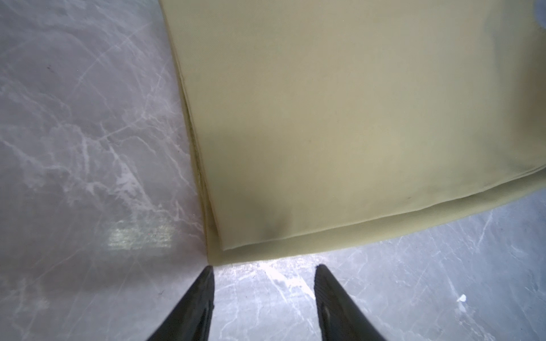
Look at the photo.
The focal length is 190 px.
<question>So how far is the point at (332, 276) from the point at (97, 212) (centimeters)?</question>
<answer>13.2 centimeters</answer>
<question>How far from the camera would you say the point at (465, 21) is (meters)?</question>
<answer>0.177 meters</answer>
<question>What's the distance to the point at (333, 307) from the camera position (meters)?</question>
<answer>0.073 meters</answer>
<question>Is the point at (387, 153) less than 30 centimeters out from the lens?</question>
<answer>yes</answer>
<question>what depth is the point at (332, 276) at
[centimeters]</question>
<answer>8.3 centimeters</answer>
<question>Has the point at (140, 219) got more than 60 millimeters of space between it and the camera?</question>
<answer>yes</answer>
